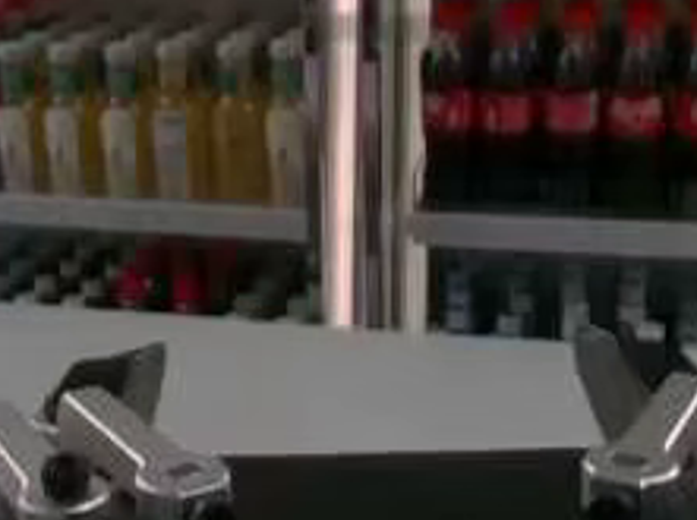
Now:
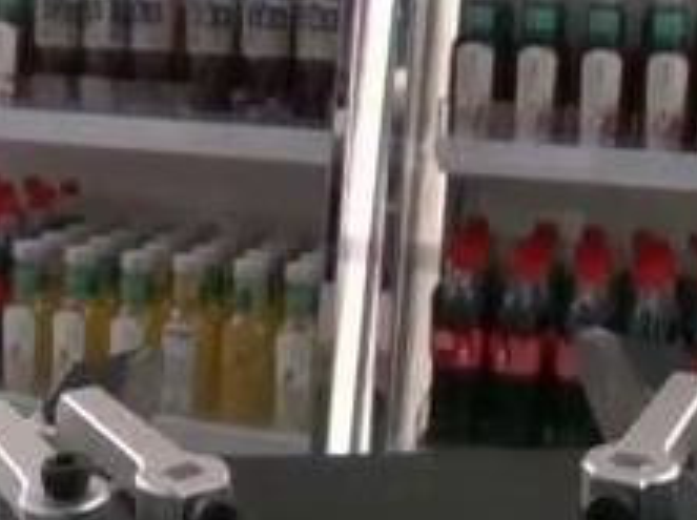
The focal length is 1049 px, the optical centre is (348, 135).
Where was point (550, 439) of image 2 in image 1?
[546, 190]
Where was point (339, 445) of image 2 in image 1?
[337, 214]
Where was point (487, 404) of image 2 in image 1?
[481, 159]
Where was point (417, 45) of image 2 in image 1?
out of view
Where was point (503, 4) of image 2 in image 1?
out of view
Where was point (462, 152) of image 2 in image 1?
out of view
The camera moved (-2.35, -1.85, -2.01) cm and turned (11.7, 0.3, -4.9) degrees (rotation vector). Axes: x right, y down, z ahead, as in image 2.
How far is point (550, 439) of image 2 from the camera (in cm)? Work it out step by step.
In image 1: (546, 190)
Lens distortion: small
With the camera's turn undone = (546, 190) rotated by (-11.7, -0.3, 4.9) degrees = (532, 427)
Disparity in x = 532 − 550 = -18 px
Pixels from centre = 532 − 348 = 184 px
Depth = (focal length × move right − pixels from centre × move ahead) ÷ disparity = (1049 × (-2.35) − 184 × (-2.01)) ÷ (-18) = (-2465.15 − (-369.84)) ÷ (-18) = -2095.31 ÷ (-18) = 116.4 cm
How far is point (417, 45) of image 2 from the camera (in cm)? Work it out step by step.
In image 1: out of view, so can't triangulate
Depth by eye ≈ 116.5 cm
